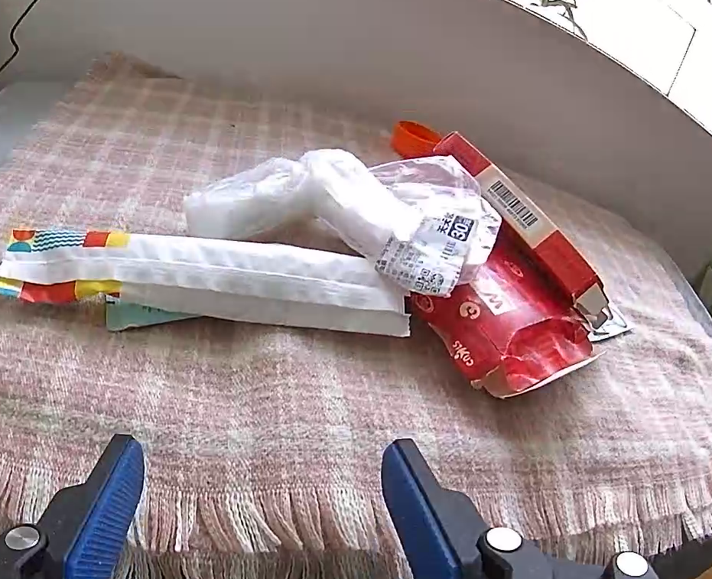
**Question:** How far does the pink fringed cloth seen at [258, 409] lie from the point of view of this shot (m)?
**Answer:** 0.192 metres

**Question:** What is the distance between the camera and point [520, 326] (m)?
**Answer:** 0.239 metres

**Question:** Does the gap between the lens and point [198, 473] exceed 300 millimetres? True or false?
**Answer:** false

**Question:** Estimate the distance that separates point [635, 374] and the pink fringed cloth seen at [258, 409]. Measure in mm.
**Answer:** 293 millimetres

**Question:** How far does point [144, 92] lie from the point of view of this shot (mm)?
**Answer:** 398 millimetres

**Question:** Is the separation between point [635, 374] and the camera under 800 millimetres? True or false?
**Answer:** true

